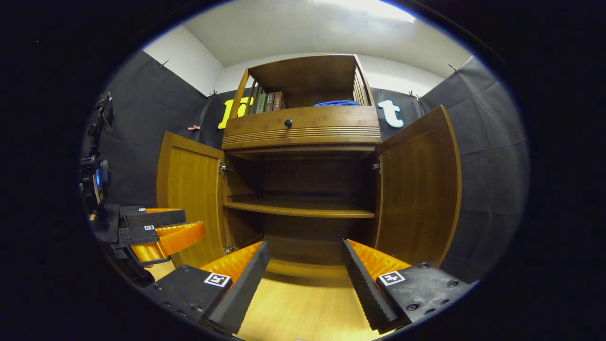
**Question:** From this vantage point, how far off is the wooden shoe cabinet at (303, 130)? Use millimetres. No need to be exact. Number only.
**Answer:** 458

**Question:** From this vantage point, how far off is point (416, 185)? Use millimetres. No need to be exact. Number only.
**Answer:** 223

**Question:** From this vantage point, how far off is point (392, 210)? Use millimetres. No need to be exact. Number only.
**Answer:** 312

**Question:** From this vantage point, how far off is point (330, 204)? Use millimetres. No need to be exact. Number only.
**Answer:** 625

